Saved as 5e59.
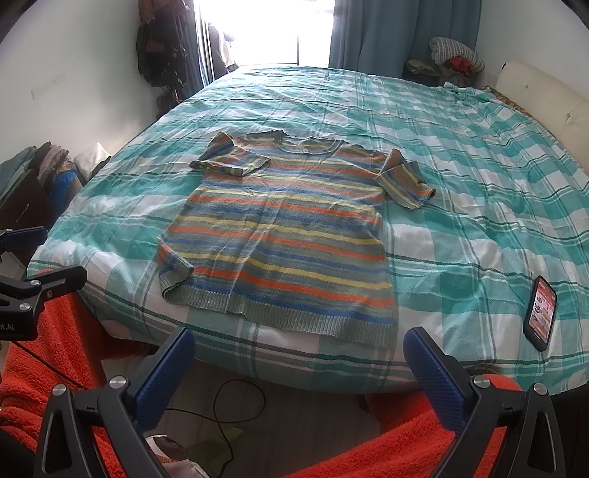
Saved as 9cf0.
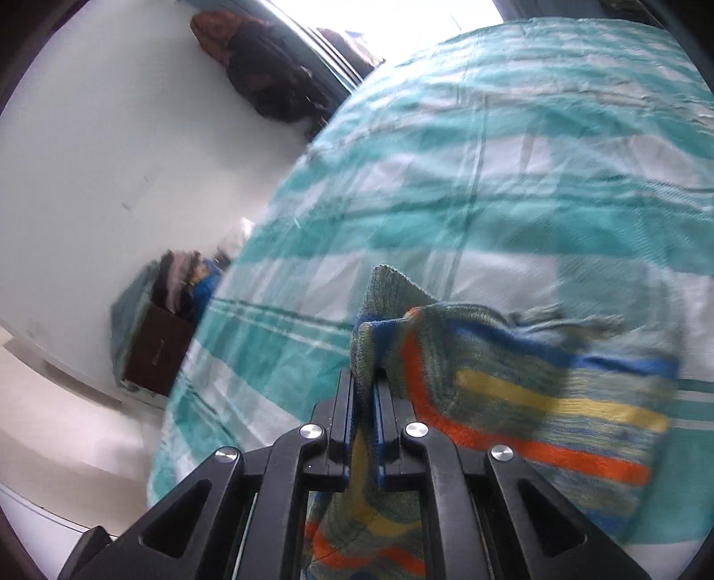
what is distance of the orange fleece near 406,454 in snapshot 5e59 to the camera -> 15.2 centimetres
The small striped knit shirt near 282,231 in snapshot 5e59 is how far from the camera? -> 38.9 centimetres
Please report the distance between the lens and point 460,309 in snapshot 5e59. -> 29.4 centimetres
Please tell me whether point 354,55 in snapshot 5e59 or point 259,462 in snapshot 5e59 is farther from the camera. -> point 354,55 in snapshot 5e59
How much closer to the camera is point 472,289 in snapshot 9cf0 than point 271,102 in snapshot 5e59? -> 69.1 centimetres
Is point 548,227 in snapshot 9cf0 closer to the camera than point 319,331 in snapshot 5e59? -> yes
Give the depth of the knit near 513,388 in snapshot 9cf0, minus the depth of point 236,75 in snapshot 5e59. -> -123.1 centimetres
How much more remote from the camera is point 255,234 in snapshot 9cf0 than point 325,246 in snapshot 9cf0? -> 19.9 centimetres
